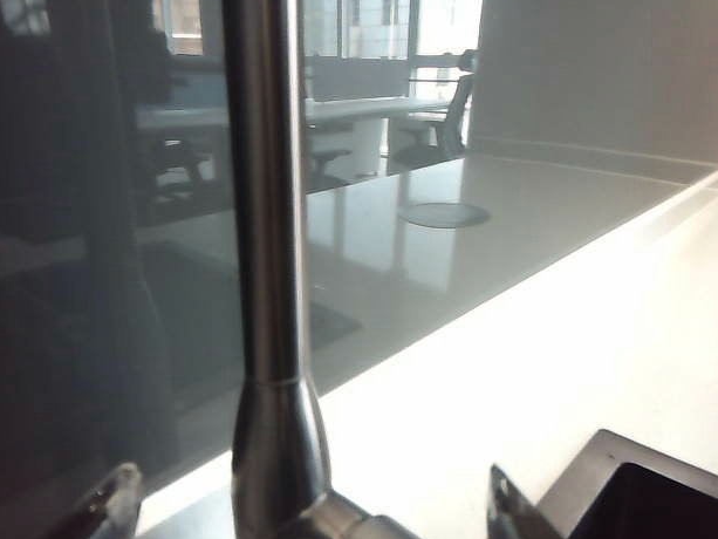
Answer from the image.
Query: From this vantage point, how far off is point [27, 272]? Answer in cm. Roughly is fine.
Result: Its depth is about 20 cm.
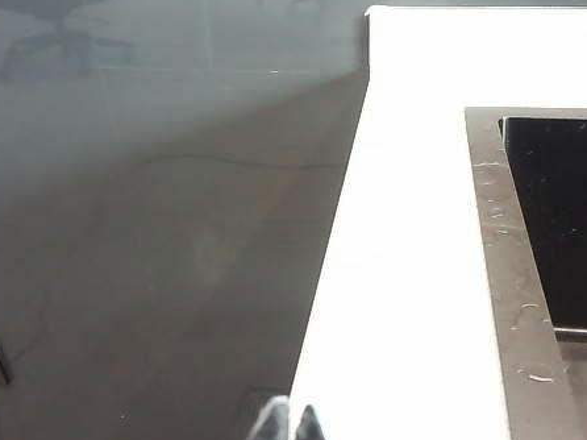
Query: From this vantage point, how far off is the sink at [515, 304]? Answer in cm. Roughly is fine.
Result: Its depth is about 26 cm.
